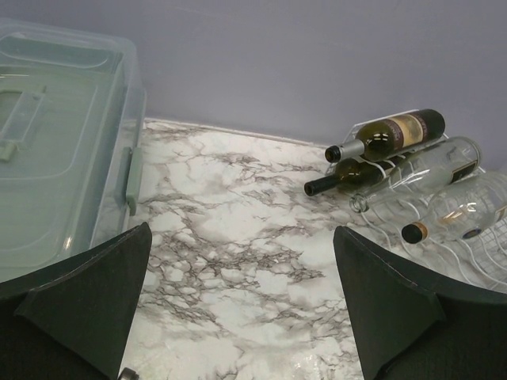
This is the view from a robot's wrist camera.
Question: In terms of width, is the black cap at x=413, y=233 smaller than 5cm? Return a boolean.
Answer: True

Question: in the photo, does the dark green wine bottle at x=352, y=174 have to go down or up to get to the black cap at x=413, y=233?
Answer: down

